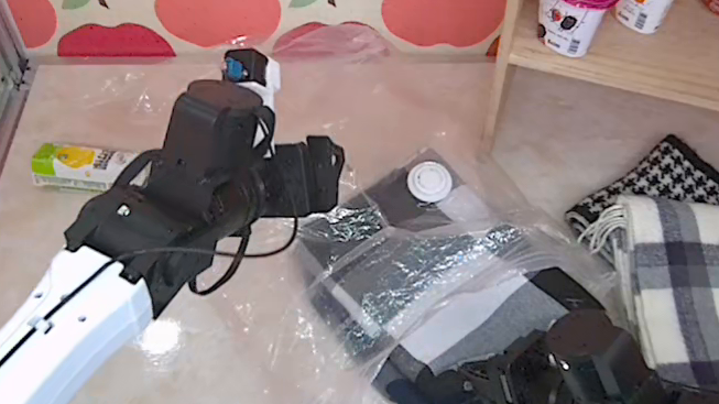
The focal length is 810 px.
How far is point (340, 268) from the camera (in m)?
0.886
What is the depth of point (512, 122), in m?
1.171
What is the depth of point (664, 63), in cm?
94.7
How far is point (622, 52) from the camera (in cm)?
95.5
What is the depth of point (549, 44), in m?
0.945
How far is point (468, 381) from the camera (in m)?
0.818
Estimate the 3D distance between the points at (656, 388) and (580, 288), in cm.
25.7
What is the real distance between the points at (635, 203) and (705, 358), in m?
0.181
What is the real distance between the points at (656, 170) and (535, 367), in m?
0.404
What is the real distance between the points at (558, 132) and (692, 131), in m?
0.189
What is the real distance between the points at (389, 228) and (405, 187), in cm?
8.5
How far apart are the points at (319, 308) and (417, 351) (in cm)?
13.3
